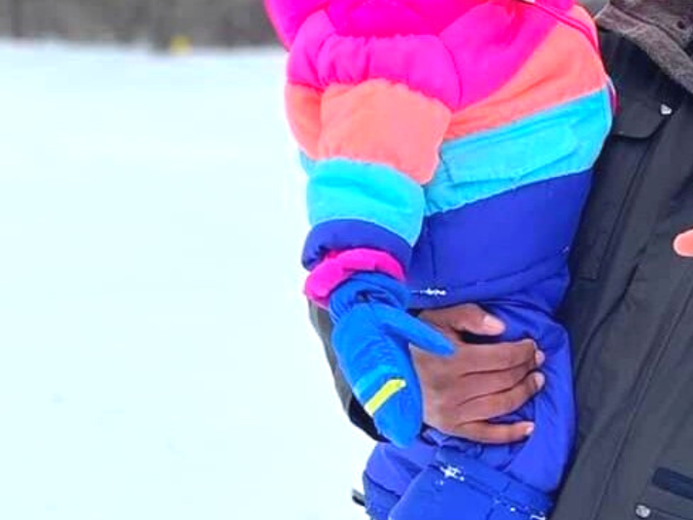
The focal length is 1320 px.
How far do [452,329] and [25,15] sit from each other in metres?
40.8

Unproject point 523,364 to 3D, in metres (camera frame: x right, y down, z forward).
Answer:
(0.20, 0.12, 1.49)

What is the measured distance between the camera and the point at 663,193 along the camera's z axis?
152 cm

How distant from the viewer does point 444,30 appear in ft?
5.18

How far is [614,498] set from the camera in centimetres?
145

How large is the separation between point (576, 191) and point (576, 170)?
3cm

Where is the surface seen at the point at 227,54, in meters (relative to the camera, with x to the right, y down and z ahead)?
(-2.44, -4.25, 27.54)

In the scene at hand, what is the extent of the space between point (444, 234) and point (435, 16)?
264 millimetres

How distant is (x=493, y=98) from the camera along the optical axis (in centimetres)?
156

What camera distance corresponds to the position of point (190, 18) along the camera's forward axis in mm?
35519

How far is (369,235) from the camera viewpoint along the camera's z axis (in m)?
1.43

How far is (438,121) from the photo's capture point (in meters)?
1.49

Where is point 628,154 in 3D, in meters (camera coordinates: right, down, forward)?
(0.34, -0.13, 1.58)

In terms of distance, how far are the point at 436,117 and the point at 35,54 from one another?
2679cm

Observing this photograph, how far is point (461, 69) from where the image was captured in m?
1.55

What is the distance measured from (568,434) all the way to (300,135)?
49 cm

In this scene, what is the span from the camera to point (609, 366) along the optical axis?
4.91 ft

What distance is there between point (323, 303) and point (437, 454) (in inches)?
9.0
